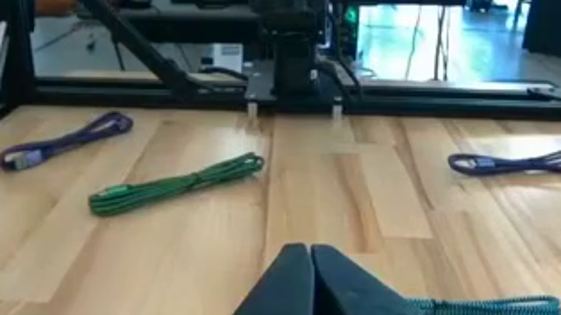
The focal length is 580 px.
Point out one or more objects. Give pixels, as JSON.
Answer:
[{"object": "teal cable", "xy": [490, 314]}]

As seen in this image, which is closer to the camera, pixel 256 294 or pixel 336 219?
pixel 256 294

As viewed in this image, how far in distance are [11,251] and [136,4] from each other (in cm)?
72.3

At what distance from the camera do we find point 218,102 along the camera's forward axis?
0.75 m

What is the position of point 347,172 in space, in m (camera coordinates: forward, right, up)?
(0.579, 0.066, -0.015)

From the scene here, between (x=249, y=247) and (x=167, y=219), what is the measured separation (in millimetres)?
81

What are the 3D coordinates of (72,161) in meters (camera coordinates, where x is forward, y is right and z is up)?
(0.581, -0.212, -0.005)

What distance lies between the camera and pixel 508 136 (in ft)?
2.26

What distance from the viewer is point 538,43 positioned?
4981 millimetres

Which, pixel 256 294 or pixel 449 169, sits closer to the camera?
pixel 256 294

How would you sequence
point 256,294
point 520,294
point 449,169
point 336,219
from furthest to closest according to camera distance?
point 449,169, point 336,219, point 520,294, point 256,294

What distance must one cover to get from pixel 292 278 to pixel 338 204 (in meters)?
0.43

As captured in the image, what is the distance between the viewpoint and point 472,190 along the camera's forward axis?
0.55 metres

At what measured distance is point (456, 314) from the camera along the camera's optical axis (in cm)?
35.8

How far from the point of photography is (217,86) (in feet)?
2.52

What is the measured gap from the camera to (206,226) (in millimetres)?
470

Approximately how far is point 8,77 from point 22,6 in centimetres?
9.1

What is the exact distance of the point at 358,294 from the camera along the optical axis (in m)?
0.08
